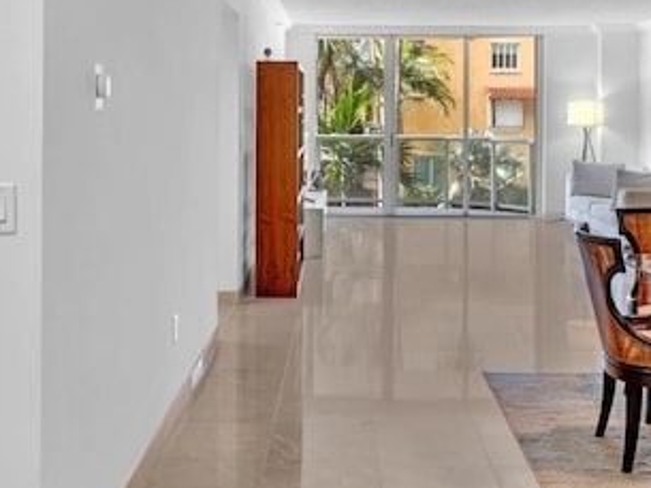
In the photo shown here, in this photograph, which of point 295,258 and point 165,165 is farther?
point 295,258

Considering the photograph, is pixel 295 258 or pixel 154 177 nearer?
pixel 154 177

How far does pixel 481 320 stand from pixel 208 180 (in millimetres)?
2199

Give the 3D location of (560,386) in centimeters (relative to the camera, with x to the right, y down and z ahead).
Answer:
(120, 73, 500)

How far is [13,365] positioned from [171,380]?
187cm

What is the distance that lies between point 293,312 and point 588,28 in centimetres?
666

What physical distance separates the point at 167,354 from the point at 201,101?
5.21 feet

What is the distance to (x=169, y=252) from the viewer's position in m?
4.20

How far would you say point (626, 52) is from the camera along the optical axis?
1139cm

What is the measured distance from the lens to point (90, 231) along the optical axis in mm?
2888

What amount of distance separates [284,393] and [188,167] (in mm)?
1220

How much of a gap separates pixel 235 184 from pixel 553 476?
3.50m

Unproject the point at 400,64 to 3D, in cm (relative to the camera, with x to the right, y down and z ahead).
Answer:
(95, -227, 1196)

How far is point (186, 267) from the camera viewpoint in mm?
4649

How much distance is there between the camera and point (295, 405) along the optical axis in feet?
15.3

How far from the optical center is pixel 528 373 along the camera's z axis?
525cm

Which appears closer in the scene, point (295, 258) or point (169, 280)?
point (169, 280)

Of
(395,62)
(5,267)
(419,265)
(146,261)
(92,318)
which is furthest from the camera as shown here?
(395,62)

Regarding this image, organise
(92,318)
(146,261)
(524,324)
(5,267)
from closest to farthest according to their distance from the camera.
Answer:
(5,267) < (92,318) < (146,261) < (524,324)

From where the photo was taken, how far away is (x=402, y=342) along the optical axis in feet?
19.4

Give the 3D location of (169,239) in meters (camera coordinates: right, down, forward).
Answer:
(-0.68, -0.02, 4.19)

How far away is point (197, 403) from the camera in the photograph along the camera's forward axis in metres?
4.69

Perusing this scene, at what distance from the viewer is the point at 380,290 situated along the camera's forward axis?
7.52 meters
